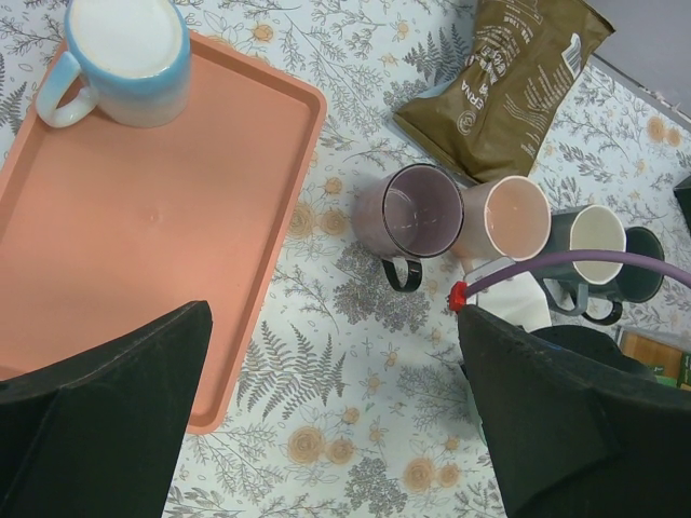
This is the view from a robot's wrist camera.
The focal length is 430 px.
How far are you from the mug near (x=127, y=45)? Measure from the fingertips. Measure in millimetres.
Around 268mm
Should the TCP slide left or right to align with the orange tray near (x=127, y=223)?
Left
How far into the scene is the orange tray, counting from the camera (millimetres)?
Around 377mm
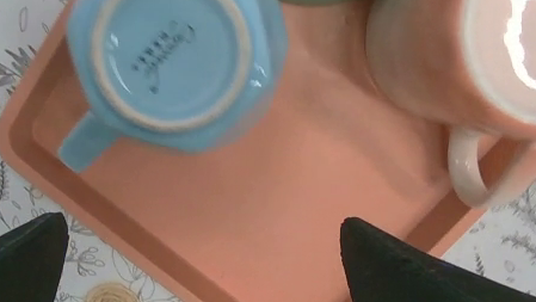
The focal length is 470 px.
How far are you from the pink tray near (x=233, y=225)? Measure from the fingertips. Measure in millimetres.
Around 122mm
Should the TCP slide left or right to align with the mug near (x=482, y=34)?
Right
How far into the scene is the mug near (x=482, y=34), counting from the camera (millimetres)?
Around 152mm
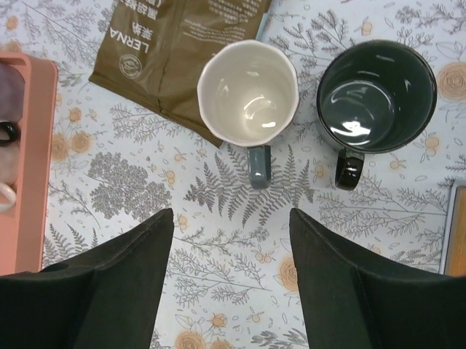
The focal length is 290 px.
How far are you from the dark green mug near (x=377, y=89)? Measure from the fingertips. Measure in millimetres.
Around 239mm
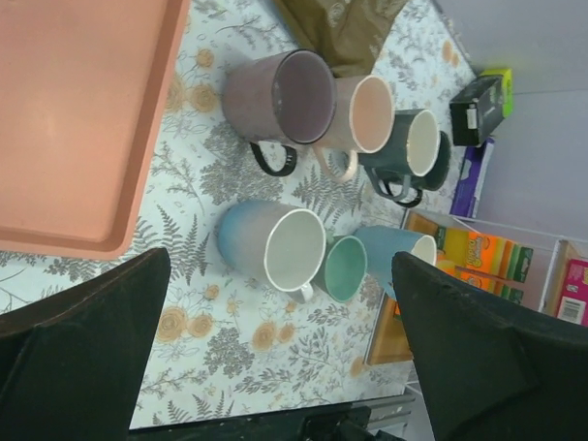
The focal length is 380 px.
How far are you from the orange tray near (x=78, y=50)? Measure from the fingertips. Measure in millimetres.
Around 254mm
